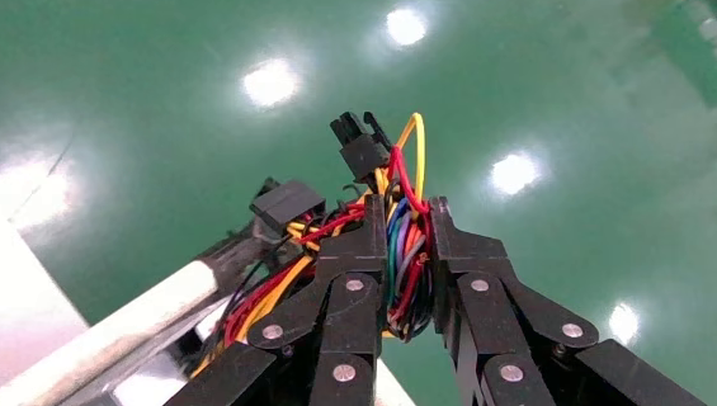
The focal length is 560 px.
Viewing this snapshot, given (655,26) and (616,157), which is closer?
(616,157)

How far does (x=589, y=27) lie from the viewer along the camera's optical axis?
10.071 ft

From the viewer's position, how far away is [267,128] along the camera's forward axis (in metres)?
1.631

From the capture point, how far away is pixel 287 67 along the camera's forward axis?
1.762 metres

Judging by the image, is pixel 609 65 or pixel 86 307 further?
pixel 609 65

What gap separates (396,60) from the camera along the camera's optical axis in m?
2.065

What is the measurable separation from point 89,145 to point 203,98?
0.342 meters

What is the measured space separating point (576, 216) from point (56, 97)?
1949 millimetres

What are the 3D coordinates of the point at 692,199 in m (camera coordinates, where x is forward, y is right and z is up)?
(2.977, 1.830, 0.017)

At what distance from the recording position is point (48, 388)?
33.9 centimetres

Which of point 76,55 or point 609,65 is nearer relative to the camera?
point 76,55

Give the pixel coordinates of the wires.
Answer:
(402, 268)

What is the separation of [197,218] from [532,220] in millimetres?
1324

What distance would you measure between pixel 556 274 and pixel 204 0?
1574mm

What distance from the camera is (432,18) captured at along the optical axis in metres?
2.290

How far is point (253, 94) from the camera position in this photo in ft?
5.408

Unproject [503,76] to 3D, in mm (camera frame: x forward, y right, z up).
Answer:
(2423, 636, 554)

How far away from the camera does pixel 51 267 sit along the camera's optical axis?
1.187m
